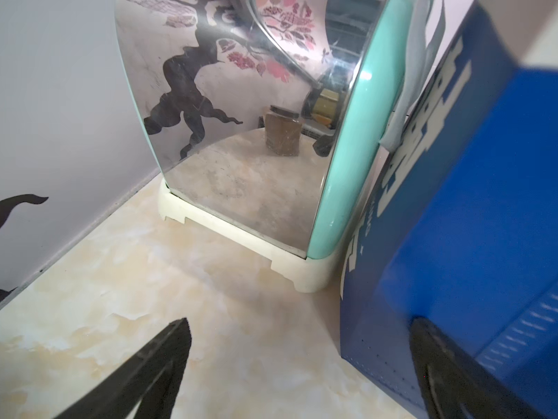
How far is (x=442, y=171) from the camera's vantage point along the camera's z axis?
0.062m

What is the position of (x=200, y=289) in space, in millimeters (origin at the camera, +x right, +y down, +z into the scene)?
(-63, 61, 200)

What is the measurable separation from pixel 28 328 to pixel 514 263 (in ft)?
0.903

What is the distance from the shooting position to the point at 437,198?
0.208 feet

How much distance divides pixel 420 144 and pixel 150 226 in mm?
231

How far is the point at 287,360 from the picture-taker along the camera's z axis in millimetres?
173

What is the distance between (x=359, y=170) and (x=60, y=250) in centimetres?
30.5

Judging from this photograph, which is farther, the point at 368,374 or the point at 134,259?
the point at 134,259

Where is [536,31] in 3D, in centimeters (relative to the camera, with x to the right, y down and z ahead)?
(5.1, -3.3, 4.1)

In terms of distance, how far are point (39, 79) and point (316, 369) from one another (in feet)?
1.008

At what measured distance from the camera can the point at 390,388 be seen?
147 millimetres

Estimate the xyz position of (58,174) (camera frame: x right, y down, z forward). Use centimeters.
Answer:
(-20.9, -3.2, 24.0)

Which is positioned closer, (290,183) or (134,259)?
(290,183)

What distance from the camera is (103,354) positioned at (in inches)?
6.80

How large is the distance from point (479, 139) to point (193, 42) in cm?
12.1

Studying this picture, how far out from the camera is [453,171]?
5.8 centimetres

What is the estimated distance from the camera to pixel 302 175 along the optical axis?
0.399 feet

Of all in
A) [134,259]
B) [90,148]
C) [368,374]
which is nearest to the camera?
[368,374]

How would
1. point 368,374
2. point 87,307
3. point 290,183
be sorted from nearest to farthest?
point 290,183
point 368,374
point 87,307

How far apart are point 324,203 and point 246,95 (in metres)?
0.065

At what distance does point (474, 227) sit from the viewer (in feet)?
0.199

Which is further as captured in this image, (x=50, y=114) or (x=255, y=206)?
(x=50, y=114)

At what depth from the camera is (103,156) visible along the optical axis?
0.875 feet
